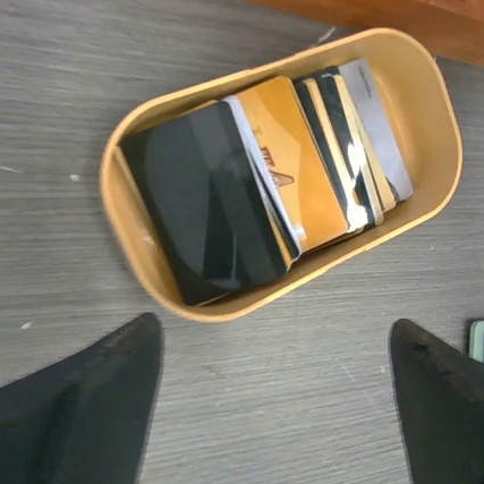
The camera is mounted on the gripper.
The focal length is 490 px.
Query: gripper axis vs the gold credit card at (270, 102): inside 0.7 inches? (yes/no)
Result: yes
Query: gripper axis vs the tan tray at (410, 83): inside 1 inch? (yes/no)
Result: no
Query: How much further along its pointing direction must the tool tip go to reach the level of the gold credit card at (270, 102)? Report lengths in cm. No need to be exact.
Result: 13 centimeters
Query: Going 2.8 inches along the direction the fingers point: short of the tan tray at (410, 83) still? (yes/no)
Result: yes
